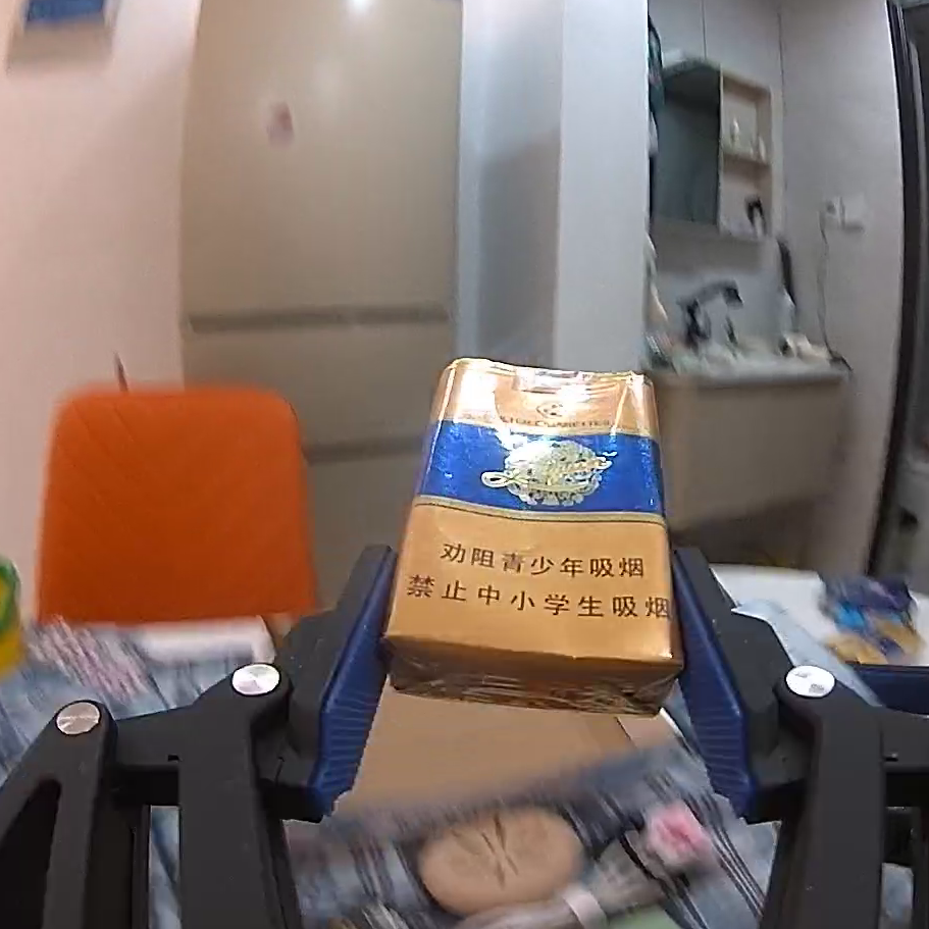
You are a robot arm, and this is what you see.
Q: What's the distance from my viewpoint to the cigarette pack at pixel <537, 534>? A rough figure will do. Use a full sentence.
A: The estimated depth of the cigarette pack at pixel <537, 534> from the camera is 11 cm.
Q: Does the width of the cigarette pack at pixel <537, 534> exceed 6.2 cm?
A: no
